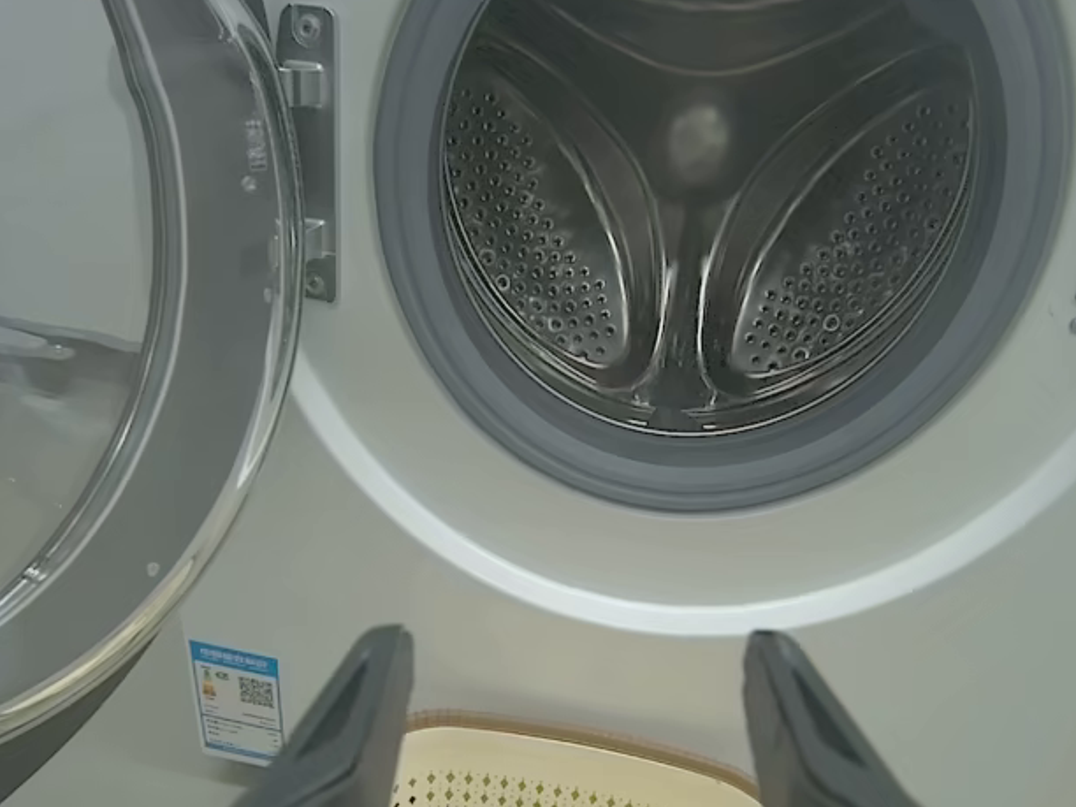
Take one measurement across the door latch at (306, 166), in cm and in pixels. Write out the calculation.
Actual size ≈ 14.1 cm
Opposite edges: (306, 6), (306, 296)
Size in pixels = 296 - 6 = 290 px
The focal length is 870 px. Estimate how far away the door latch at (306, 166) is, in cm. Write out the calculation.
Depth = focal length × actual size / size in pixels = 870 × 14.1 / 290 = 42.3 cm
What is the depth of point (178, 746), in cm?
70.1
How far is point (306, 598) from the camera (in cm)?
56.9
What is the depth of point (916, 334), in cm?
45.8
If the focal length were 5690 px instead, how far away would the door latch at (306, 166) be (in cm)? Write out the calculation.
Depth = focal length × actual size / size in pixels = 5690 × 14.1 / 290 = 276.7 cm
